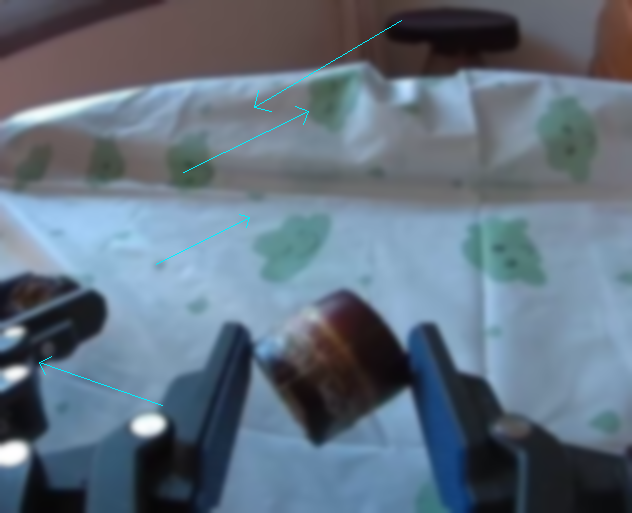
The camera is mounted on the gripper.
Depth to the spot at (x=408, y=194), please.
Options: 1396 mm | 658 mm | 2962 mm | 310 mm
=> 310 mm
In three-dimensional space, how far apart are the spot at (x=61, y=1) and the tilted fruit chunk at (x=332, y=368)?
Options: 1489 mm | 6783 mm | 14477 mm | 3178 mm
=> 1489 mm
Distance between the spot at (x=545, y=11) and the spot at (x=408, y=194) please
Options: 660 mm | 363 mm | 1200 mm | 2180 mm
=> 2180 mm
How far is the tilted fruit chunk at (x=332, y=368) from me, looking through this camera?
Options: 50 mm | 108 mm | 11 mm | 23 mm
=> 108 mm
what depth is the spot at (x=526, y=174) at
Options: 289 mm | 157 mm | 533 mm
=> 289 mm
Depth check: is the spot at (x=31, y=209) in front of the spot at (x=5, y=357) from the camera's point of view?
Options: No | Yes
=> No
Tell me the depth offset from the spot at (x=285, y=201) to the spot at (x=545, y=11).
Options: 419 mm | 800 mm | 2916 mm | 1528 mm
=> 1528 mm
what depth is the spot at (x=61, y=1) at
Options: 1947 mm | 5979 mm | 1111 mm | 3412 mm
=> 1111 mm
